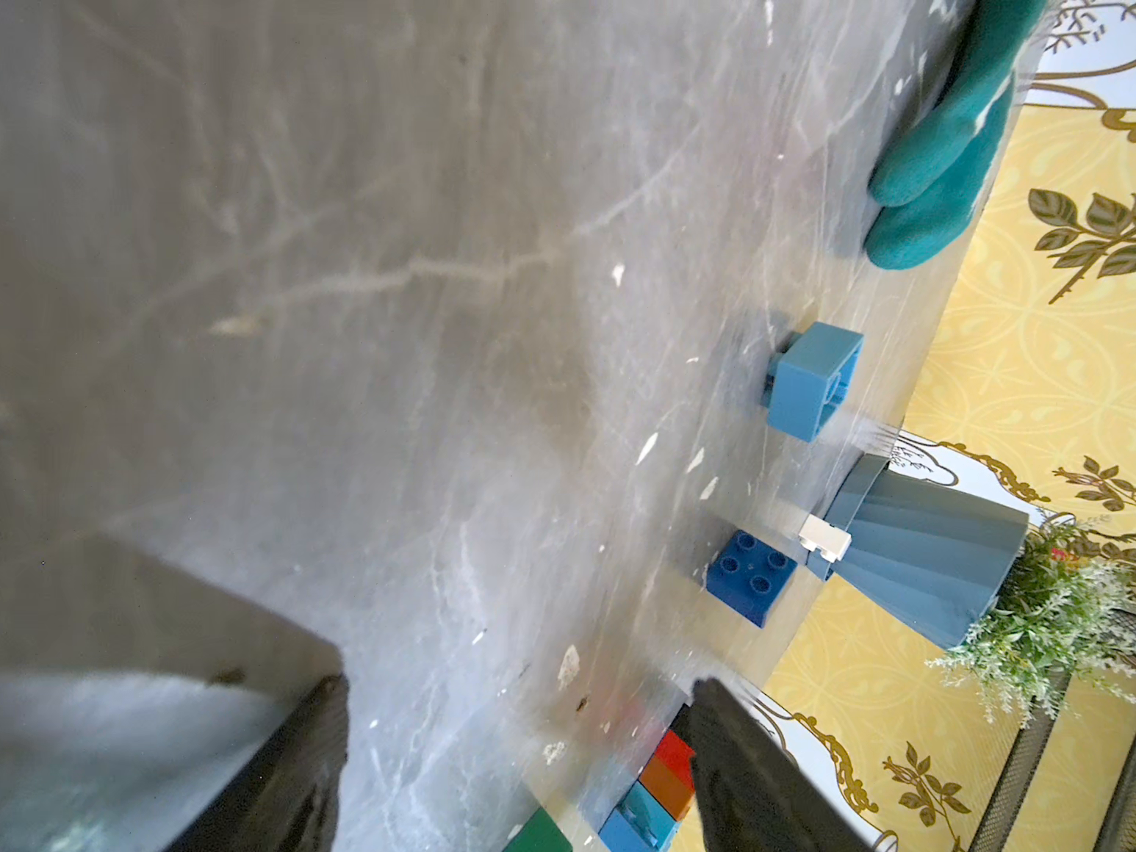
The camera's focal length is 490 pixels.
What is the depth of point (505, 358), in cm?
9.4
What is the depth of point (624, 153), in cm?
9.5
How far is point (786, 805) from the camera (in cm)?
6.4
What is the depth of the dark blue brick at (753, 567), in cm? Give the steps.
Actual span ≈ 3.7 cm
Opposite edges: (729, 607), (767, 544)
Span in pixels = √((767 − 729)² + (607 − 544)²) = 74 px
Depth = focal length × actual span ÷ span in pixels = 490 × 3.7 ÷ 74 = 24.5 cm
